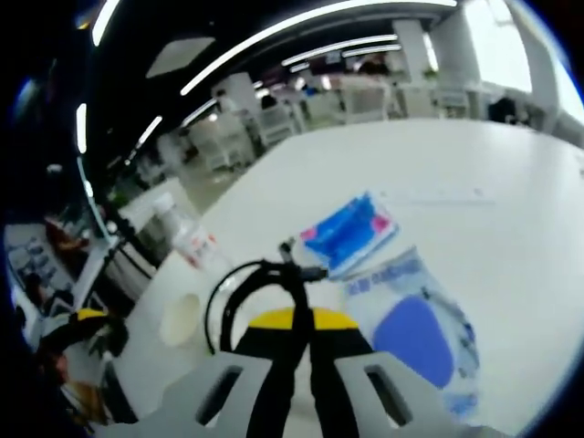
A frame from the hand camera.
**Question:** If I'm looking through this camera, how far away is the bottle at <188, 243>? Give it in centimetres. Leave out the unit.
**Answer:** 23.0

**Question:** Depth to the spot at pixel <185, 359>, please. Give it in centimetres. Leave out the unit.
**Answer:** 20.1

**Question:** Compared with the spot at pixel <326, 248>, is the spot at pixel <403, 347> closer to the camera? True or false?
**Answer:** true

**Question:** What's the 3D distance the spot at pixel <326, 248> to the bottle at <188, 243>? Give it in centimetres. Leave out the unit.
**Answer:** 19.0

**Question:** Please determine how far apart the spot at pixel <403, 347> and the spot at pixel <191, 84> are. Give it in centimetres. Leave out the unit.
**Answer:** 531.0

**Question:** Ranking the spot at pixel <265, 132> and the spot at pixel <215, 274> by distance from the camera, which comes out farther?
**Answer:** spot at pixel <265, 132>

**Question:** Find the depth of the spot at pixel <415, 198>. Give it in centimetres. Leave out the unit.
**Answer:** 30.1

**Question:** What is the depth value of the spot at pixel <191, 84>? Give it in centimetres. Leave out the unit.
**Answer:** 317.0

